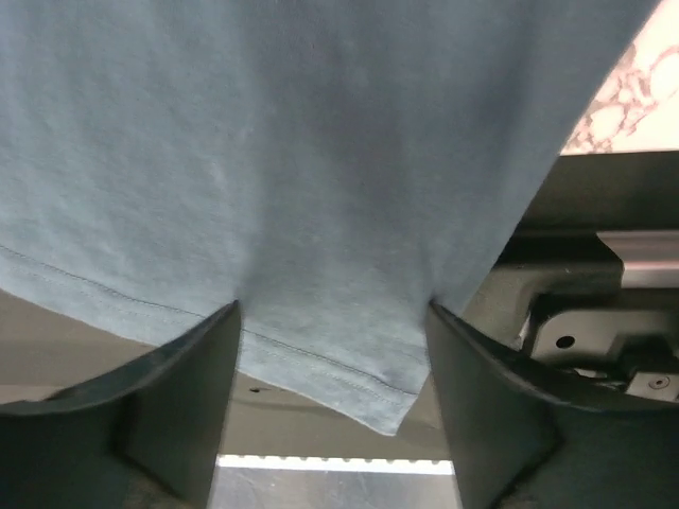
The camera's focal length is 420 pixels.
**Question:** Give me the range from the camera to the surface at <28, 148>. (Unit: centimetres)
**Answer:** About 12.7 cm from the camera.

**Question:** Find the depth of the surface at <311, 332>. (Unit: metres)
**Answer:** The camera is 0.160 m from the surface at <311, 332>.

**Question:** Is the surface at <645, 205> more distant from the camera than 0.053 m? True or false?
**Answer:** True.

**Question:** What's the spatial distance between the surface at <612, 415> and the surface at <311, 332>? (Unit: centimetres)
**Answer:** They're about 12.1 cm apart.

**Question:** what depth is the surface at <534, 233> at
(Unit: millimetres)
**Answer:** Roughly 138 mm.

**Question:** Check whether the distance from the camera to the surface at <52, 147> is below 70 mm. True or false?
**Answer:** False.

